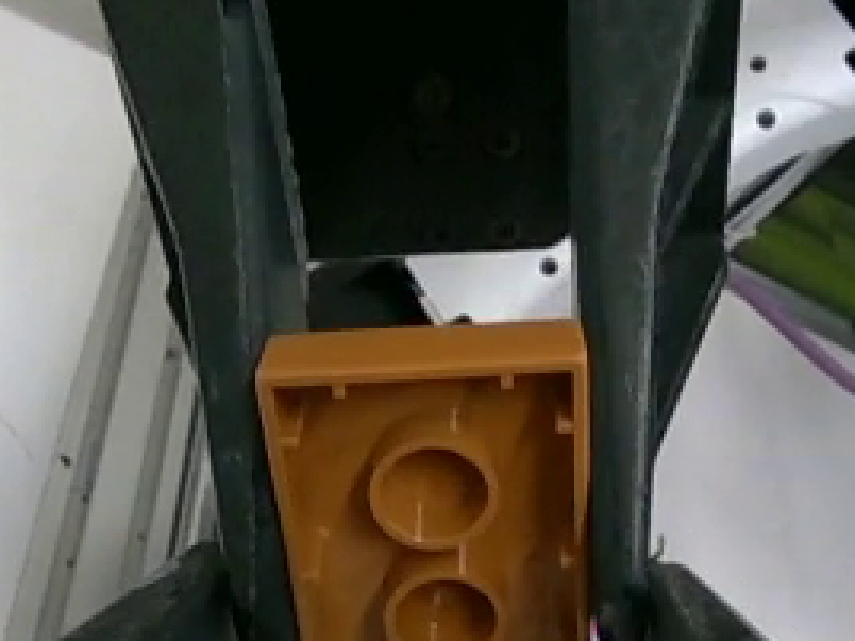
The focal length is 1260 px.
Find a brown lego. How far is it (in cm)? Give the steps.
Pixel: (432, 448)
Endpoints: (293, 590), (584, 578)
Span in the image = sqrt((584 - 293)**2 + (590 - 578)**2) = 291 px
Real span ~ 3.0 cm
Depth = focal length * real span / span in the image = 1260 * 3.0 / 291 = 13.0 cm
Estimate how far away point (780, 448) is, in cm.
85.2
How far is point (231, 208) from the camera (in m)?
0.131
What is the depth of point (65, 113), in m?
0.661
